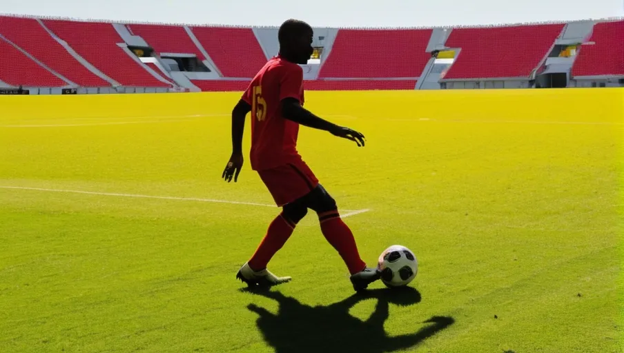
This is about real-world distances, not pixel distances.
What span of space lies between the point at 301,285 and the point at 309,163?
8773 millimetres

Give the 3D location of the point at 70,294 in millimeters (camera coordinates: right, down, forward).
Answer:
(-1763, 860, 5172)

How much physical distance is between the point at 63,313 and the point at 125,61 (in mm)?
70951

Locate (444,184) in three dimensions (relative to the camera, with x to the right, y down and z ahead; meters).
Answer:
(2.07, 0.12, 11.02)

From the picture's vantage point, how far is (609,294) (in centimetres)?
494

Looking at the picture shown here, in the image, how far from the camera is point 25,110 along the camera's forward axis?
29.4m

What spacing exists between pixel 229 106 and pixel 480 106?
1086cm

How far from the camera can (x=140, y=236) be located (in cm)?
739

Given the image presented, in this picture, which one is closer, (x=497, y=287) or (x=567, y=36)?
(x=497, y=287)

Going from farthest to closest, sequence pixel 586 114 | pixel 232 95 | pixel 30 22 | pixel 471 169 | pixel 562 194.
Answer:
pixel 30 22 > pixel 232 95 > pixel 586 114 > pixel 471 169 > pixel 562 194

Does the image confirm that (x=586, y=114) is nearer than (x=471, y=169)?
No

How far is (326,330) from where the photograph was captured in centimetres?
430

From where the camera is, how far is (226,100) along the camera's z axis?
34219 millimetres

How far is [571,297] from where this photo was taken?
4.91 meters

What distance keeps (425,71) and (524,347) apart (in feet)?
253

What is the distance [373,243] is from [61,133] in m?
14.9

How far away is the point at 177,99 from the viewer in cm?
3525

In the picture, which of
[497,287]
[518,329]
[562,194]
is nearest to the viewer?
[518,329]

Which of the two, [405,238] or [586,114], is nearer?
[405,238]

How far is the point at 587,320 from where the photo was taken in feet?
14.5

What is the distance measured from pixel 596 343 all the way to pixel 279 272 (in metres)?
2.66

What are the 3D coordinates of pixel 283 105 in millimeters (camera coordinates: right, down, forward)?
(-195, -481, 4809)

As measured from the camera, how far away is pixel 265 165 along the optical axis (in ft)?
17.0
